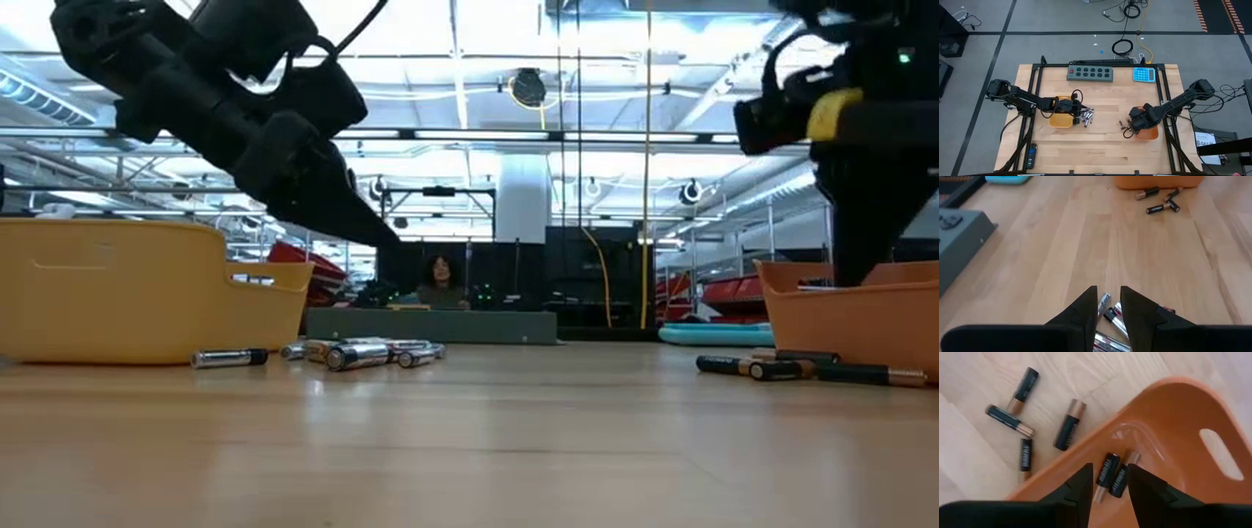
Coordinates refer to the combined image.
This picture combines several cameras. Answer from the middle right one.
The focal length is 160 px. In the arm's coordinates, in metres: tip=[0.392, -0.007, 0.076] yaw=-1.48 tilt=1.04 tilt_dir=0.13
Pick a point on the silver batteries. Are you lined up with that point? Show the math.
Silver batteries: pixel (1118, 323)
Where the gripper would land if it went straight down: (1111, 330)
Offset right in the image ≈ 0.007 m
Offset up in the image ≈ 0.003 m
Image right, in the arm's axes = (cos(yaw), sin(yaw)) = (cos(-1.48), sin(-1.48)) = (0.091, -0.996)
Image up, in the arm's axes = (-sin(yaw), cos(yaw)) = (0.996, 0.091)
Move = offset right * image right + offset up * image up = 0.007 * (0.091, -0.996) + 0.003 * (0.996, 0.091) = (0.004, -0.007) m
New position = tip + move = (0.392, -0.007) + (0.004, -0.007) = (0.396, -0.014) m
Length of the move = sqrt(0.004^2 + (-0.007)^2) = 0.008 m
Lined up (within 0.02 m)? 0.008 < 0.02, so yes
